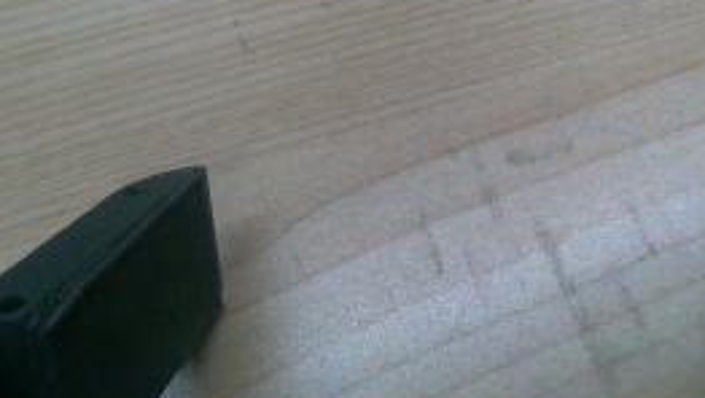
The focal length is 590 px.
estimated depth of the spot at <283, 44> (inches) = 4.8
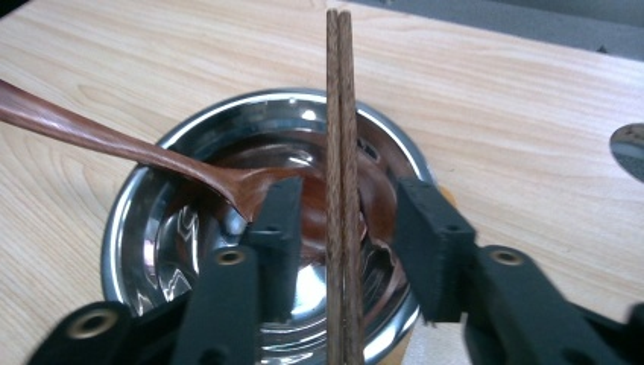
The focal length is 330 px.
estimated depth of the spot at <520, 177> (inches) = 7.4
